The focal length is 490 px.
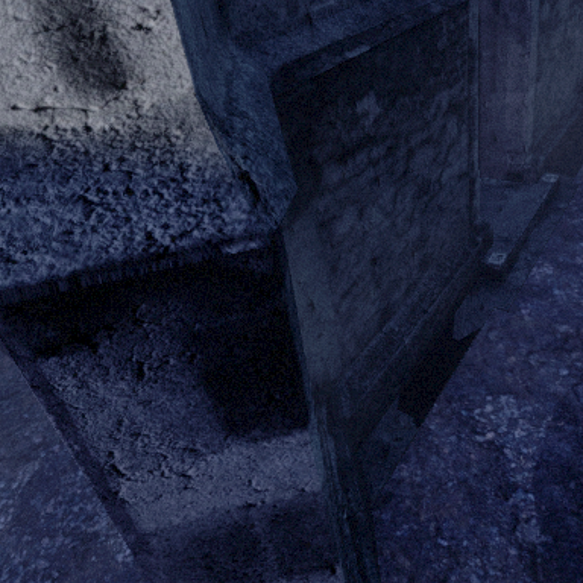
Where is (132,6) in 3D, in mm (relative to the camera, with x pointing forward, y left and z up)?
(849, 304, 546)

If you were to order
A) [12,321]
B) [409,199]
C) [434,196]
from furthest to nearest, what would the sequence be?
1. [434,196]
2. [409,199]
3. [12,321]

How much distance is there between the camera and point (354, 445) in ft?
10.7

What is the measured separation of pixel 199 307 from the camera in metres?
1.12

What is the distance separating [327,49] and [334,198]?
30.4 inches

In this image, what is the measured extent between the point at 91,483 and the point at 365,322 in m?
2.13

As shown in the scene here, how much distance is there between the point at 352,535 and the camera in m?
2.54

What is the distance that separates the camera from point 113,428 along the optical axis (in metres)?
1.30

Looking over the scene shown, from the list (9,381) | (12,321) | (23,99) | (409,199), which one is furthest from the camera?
(9,381)

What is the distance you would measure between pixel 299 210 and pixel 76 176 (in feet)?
5.01

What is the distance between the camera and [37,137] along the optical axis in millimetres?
954

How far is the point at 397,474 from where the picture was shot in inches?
128

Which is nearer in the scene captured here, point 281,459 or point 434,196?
point 281,459

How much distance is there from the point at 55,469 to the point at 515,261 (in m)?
4.23

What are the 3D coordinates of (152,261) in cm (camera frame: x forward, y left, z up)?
(92, 27, 6)

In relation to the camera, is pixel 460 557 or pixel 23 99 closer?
pixel 23 99

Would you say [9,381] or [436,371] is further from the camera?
[9,381]

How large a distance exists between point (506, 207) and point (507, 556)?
11.0 feet

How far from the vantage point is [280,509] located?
5.34 feet

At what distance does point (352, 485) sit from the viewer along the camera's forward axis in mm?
2770

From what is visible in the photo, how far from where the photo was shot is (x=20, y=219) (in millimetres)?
930

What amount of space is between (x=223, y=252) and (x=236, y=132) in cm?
33

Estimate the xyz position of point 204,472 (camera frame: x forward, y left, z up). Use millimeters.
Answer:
(1467, 255, -505)
